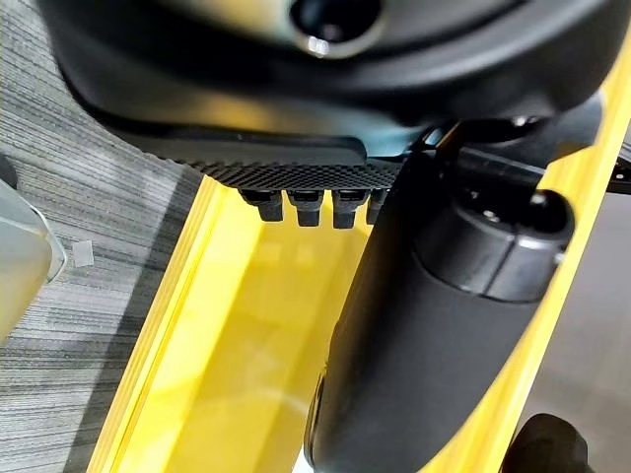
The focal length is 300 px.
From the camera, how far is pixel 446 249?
0.185ft

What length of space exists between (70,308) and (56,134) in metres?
0.270

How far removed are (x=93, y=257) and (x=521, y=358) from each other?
0.593 m

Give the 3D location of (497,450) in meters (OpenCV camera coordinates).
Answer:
(0.102, 0.122, 0.181)

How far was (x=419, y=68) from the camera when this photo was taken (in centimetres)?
4.3

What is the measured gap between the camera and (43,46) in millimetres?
389

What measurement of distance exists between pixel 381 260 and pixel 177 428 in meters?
0.549

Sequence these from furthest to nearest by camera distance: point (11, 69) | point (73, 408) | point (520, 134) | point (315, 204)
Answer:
point (73, 408), point (11, 69), point (315, 204), point (520, 134)

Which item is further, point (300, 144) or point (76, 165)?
point (76, 165)

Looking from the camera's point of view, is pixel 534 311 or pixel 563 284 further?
pixel 563 284

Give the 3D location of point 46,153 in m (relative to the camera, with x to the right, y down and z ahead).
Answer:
(-0.400, -0.137, 0.421)

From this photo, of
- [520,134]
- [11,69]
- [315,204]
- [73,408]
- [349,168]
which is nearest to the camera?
[520,134]

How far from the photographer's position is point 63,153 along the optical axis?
433 millimetres

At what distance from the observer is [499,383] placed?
18.7cm

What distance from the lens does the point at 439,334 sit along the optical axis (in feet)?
0.211

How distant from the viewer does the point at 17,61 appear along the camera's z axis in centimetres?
37.4

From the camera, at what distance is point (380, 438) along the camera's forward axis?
84 mm

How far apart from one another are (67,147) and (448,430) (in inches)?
22.81

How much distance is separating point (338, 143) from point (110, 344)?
65.6cm

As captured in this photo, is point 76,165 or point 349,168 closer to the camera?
point 349,168

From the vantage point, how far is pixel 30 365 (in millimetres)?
466

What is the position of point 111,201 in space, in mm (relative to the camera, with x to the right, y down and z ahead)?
(-354, -79, 488)

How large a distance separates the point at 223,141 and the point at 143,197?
0.552 meters
